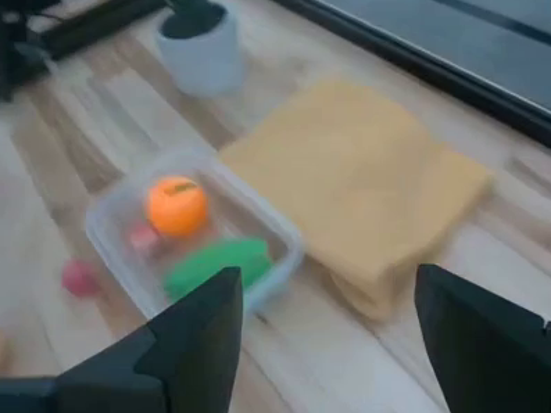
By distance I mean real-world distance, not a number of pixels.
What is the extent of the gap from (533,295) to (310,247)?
0.557 ft

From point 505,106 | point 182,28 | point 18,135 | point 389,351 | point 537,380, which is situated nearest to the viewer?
point 537,380

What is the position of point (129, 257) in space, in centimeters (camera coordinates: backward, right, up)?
(-39.1, -12.5, -4.4)

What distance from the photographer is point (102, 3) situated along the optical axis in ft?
2.370

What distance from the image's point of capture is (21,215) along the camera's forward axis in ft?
1.554

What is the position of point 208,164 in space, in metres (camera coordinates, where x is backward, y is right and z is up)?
(-0.401, -0.059, 0.037)

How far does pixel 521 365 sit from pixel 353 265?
0.251 metres

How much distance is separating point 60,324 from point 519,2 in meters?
2.422

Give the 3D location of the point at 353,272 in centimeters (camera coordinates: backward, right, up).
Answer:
(-31.4, 5.4, -4.6)

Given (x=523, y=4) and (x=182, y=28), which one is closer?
(x=182, y=28)

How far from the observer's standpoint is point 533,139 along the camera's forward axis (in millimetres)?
417

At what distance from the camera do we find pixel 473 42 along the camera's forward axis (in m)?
1.996

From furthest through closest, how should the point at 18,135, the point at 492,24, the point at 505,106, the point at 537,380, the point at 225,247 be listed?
the point at 492,24 > the point at 18,135 > the point at 505,106 > the point at 225,247 > the point at 537,380

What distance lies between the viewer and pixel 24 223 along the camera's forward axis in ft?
1.527

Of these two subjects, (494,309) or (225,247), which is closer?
(494,309)

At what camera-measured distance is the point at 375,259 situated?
12.38 inches

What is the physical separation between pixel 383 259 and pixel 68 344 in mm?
262

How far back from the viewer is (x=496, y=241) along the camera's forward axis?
1.182 feet

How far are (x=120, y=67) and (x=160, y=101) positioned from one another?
0.115 metres

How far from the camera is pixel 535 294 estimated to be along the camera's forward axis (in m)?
0.328

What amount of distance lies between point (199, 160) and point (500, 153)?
279mm

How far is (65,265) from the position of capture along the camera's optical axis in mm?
422

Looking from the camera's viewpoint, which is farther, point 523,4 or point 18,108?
point 523,4
